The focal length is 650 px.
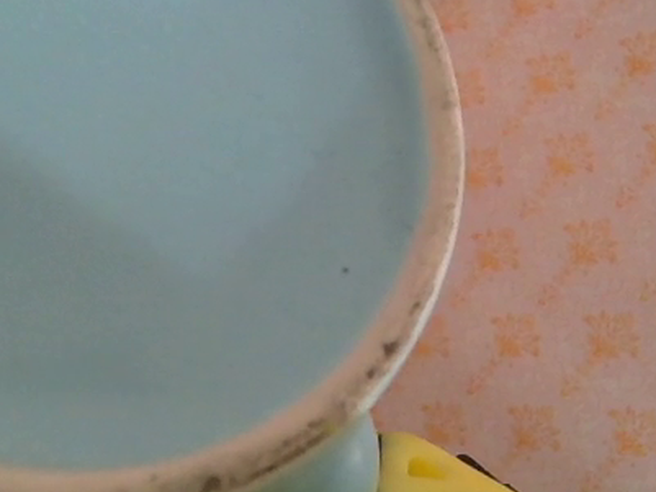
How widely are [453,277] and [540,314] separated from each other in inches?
3.93

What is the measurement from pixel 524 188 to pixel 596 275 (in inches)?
4.58

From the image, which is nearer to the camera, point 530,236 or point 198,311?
point 198,311

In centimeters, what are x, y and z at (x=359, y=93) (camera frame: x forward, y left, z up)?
(6.1, -0.3, 1.4)

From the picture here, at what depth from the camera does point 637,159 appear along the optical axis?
0.642 m

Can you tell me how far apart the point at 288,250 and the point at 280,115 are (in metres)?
0.013

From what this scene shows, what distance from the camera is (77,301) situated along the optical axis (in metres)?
0.052

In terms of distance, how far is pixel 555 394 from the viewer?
0.648m

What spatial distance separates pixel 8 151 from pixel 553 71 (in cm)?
71.4

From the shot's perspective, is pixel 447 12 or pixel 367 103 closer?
pixel 367 103

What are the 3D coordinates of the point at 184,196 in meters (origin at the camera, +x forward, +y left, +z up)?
(0.055, 0.012, 0.004)

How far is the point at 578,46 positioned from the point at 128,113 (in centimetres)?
71.3

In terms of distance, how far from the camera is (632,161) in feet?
2.110

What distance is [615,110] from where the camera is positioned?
2.153 ft

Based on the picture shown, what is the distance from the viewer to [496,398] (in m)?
0.674

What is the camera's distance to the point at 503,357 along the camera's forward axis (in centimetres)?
67.6

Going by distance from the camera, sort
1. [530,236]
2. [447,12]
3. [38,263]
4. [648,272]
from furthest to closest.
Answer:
[447,12] → [530,236] → [648,272] → [38,263]

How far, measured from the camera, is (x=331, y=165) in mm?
59

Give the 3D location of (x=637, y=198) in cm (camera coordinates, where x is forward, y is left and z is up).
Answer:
(63.7, -30.5, 4.7)

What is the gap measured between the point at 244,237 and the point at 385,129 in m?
0.017

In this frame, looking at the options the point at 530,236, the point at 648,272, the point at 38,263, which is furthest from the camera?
the point at 530,236

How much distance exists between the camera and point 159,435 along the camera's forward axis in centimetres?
5.1
